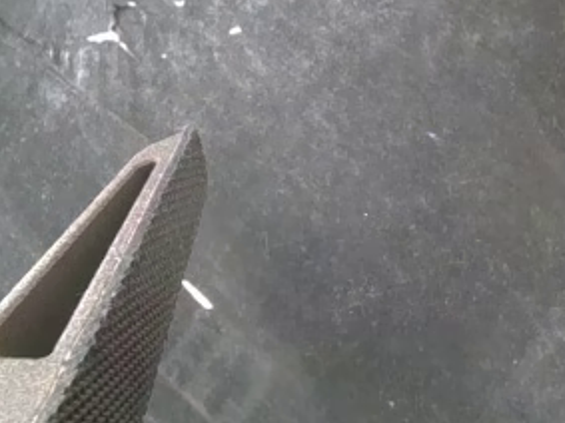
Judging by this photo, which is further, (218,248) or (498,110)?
(218,248)

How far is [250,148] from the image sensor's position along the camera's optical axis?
0.300 metres

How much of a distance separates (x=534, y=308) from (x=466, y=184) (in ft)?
0.179

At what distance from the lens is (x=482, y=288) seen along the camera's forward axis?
0.247 metres

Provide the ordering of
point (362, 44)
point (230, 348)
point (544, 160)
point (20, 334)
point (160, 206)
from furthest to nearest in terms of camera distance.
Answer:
point (230, 348) > point (362, 44) > point (544, 160) > point (160, 206) > point (20, 334)

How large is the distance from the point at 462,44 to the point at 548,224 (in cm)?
7.9

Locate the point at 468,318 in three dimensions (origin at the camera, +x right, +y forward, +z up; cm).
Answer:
(7.3, 25.0, -4.2)

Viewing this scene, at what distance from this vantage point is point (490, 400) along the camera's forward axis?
247 millimetres

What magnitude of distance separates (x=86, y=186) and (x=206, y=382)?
0.117 m

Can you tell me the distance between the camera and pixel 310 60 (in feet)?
0.929

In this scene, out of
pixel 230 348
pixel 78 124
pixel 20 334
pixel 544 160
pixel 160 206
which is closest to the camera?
pixel 20 334

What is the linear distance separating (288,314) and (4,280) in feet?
0.568

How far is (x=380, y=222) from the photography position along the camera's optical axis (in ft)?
0.881

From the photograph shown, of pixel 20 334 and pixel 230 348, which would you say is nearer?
pixel 20 334

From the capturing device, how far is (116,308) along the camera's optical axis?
0.321 ft

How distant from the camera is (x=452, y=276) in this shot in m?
0.253

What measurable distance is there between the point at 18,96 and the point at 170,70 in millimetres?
100

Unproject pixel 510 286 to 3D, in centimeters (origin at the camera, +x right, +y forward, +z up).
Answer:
(8.8, 24.1, -2.9)

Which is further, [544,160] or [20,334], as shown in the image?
[544,160]

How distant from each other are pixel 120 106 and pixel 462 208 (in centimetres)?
18.0

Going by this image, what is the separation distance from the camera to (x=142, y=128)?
33.0 centimetres

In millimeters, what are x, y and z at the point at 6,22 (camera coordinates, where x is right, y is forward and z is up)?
(-146, 374, 102)

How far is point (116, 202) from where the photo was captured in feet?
0.376
